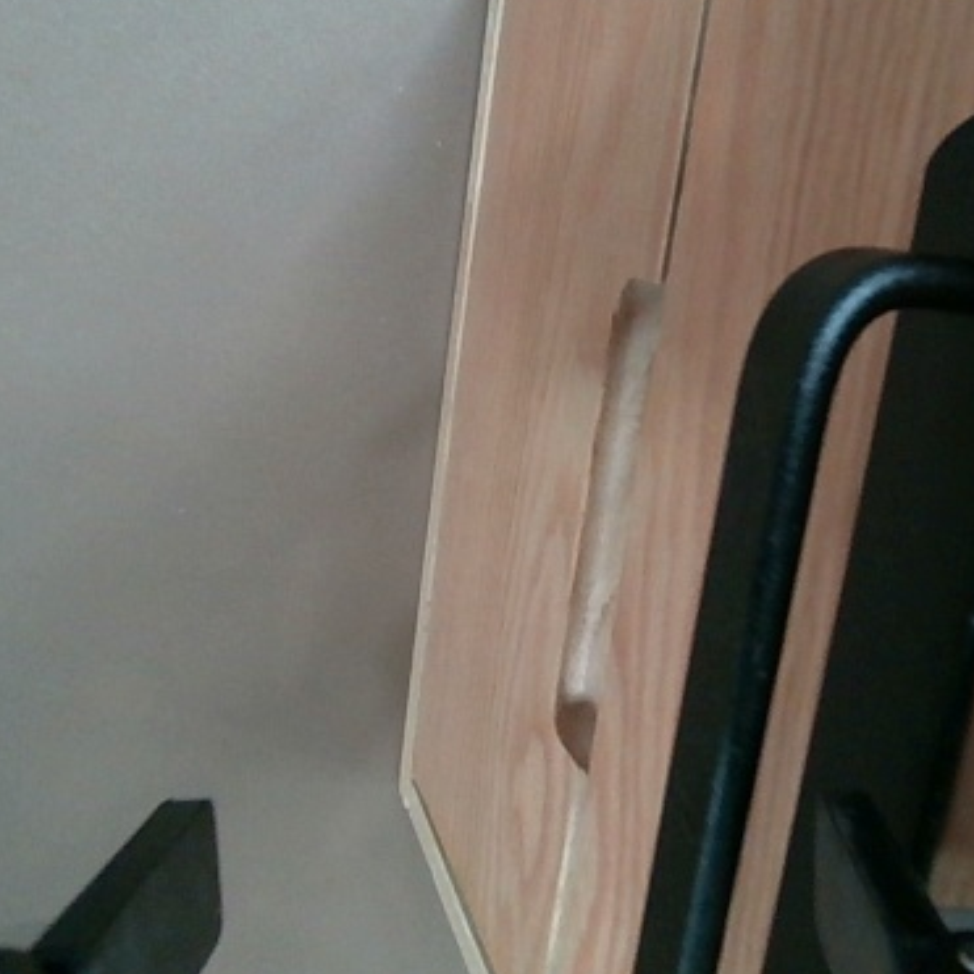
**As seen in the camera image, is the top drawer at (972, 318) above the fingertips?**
yes

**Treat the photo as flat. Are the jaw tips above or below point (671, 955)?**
above

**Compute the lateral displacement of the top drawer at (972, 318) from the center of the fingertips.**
right: 0.063m

